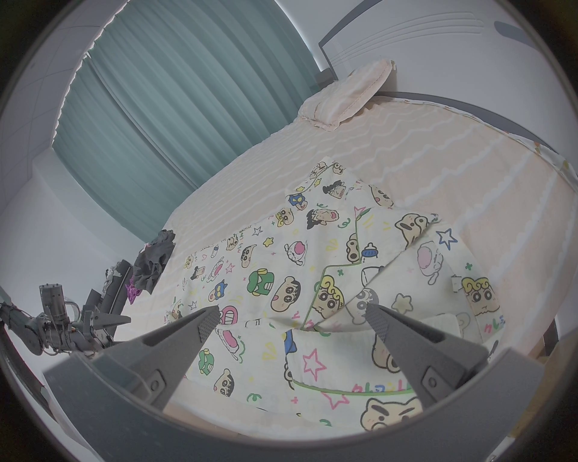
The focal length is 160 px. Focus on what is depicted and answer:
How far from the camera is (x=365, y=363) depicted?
9.7 cm

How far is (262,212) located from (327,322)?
0.296m

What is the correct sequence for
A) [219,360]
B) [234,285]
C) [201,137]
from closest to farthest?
[219,360] → [234,285] → [201,137]

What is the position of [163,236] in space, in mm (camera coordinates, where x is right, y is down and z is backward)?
(-756, 30, -781)

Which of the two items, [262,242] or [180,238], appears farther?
[180,238]

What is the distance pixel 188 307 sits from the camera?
0.981 ft

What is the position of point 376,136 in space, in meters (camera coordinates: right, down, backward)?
(0.235, -0.254, -0.342)

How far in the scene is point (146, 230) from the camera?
1.817m

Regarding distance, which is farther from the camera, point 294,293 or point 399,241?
point 294,293

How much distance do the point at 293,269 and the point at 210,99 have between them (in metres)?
1.642

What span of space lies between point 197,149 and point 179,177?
401 mm

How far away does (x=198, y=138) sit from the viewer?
1.257m

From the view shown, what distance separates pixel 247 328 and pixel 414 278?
210 millimetres

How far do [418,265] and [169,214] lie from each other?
2.331m

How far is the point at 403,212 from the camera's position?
16.3cm

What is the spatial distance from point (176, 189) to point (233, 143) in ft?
2.869

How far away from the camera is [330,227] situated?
0.787ft

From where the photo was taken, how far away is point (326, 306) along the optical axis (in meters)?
0.163

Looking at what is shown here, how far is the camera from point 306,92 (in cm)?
115.8

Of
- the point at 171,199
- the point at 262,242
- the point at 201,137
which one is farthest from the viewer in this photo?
the point at 171,199

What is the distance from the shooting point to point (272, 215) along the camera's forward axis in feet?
1.169

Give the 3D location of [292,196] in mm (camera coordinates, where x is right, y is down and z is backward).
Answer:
(8, -74, -329)

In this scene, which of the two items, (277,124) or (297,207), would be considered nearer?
(297,207)
